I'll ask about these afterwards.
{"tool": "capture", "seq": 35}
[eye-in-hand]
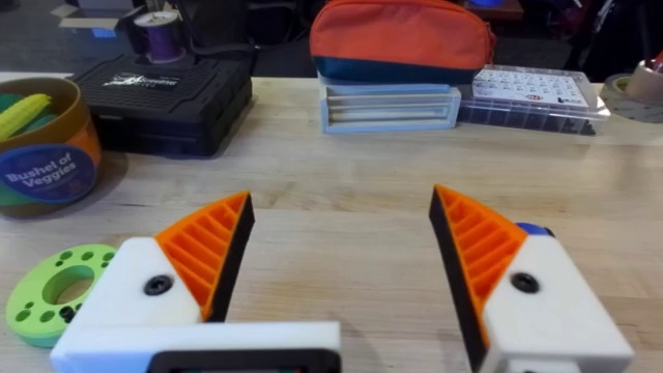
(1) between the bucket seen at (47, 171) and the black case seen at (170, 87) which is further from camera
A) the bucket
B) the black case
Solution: B)
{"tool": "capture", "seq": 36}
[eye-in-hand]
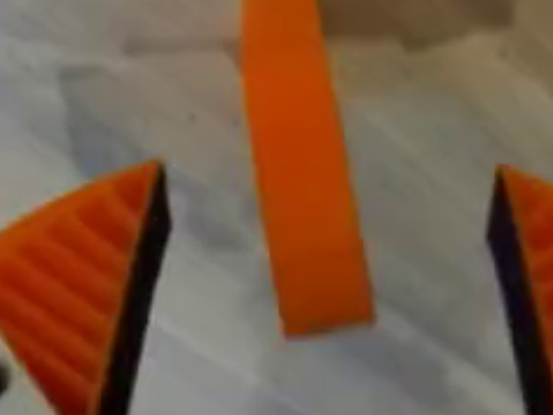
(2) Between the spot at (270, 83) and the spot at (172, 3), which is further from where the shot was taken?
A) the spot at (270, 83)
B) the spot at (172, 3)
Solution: B)
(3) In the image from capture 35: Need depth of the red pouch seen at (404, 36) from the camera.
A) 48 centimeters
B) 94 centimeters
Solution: A)
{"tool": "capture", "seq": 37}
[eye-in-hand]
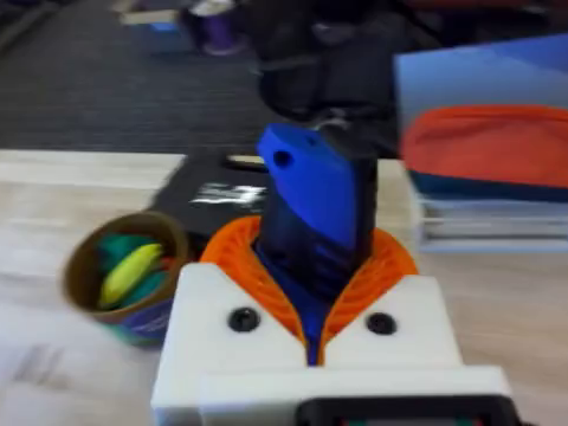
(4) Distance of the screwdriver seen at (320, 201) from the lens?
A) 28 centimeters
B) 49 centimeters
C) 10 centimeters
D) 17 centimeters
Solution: D)
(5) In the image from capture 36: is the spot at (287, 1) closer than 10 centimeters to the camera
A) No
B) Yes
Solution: A)
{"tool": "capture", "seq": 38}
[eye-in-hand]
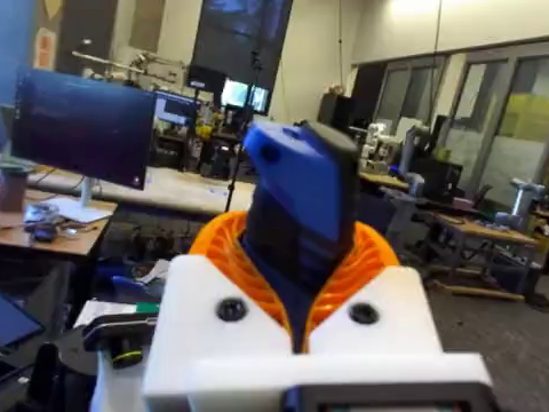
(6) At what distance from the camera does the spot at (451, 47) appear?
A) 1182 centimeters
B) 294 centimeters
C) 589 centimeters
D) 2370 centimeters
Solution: C)
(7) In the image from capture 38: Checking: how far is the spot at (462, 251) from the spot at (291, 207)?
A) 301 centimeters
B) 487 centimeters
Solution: B)
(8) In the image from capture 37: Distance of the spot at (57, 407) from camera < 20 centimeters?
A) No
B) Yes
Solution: A)
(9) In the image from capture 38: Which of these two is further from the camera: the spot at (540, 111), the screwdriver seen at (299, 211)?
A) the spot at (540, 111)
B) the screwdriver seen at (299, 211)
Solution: A)
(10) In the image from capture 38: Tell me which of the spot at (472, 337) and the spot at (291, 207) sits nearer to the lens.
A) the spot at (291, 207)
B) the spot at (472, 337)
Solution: A)
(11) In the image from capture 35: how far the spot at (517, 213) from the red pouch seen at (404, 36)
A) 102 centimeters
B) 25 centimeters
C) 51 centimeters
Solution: B)
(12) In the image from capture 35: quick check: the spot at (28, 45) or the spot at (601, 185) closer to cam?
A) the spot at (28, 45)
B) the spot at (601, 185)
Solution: B)
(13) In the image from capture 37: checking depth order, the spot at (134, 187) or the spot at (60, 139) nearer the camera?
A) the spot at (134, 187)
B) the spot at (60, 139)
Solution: A)
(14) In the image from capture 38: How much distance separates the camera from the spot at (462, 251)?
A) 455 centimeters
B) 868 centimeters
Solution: A)
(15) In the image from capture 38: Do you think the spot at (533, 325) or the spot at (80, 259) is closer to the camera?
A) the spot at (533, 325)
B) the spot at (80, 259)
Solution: B)
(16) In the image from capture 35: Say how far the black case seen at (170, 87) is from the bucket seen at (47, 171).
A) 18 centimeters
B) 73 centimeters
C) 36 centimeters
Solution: A)
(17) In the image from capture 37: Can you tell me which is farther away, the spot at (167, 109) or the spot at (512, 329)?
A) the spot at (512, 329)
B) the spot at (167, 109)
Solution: B)
